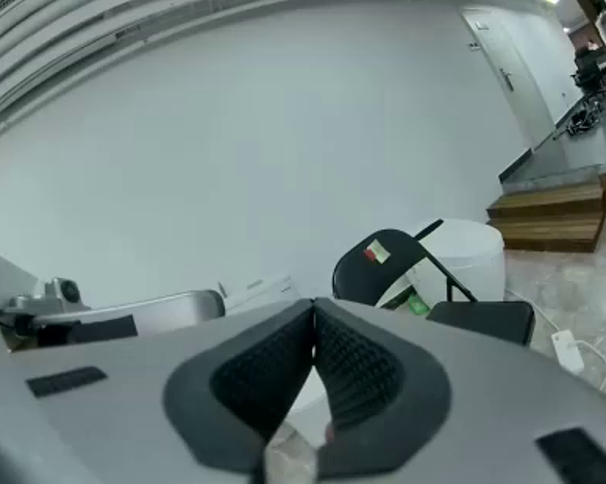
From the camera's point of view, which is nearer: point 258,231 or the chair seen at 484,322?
the chair seen at 484,322
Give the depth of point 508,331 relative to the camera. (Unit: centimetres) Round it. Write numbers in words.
fifty-nine centimetres
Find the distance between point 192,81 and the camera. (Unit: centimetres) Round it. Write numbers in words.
one hundred thirty-one centimetres
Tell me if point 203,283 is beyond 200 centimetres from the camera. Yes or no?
no
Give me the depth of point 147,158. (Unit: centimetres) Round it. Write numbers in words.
one hundred thirty-one centimetres
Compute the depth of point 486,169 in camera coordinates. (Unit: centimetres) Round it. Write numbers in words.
one hundred eighty-eight centimetres
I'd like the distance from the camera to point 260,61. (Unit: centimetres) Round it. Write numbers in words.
one hundred thirty-nine centimetres
